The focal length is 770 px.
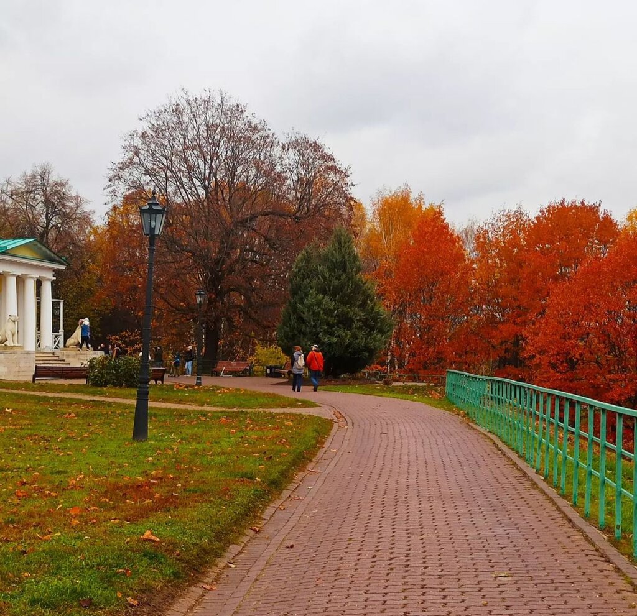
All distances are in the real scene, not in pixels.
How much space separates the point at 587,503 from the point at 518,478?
247 cm

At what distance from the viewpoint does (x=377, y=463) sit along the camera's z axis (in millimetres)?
12070

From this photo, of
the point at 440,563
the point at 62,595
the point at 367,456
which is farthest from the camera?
the point at 367,456

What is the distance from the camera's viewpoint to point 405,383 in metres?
36.2

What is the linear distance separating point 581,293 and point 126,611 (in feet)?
93.5

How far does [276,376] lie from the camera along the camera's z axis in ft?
137

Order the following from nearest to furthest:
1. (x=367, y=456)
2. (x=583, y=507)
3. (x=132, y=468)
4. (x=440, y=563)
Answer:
(x=440, y=563)
(x=583, y=507)
(x=132, y=468)
(x=367, y=456)

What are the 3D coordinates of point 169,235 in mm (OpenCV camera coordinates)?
(-7847, -3833, 40656)

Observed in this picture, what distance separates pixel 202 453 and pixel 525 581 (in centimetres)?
752

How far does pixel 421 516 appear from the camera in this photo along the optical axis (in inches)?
323

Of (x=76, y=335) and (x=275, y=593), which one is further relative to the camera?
(x=76, y=335)

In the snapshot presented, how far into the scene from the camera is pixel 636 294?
29.3 meters

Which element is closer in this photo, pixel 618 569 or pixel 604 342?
pixel 618 569

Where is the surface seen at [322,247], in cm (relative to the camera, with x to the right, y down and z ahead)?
(20, -299, 3825)

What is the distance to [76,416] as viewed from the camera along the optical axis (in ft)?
60.6

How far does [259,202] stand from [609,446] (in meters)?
36.5

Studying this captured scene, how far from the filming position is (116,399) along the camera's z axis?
23.1 meters

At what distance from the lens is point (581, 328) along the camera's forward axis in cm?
3069

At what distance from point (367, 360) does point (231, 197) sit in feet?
42.8

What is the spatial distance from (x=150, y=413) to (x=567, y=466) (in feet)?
40.0

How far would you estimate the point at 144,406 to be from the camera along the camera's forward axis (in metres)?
14.0

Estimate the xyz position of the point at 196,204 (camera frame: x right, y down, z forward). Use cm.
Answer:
(-669, -565, 4222)

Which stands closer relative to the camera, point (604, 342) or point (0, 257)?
point (604, 342)
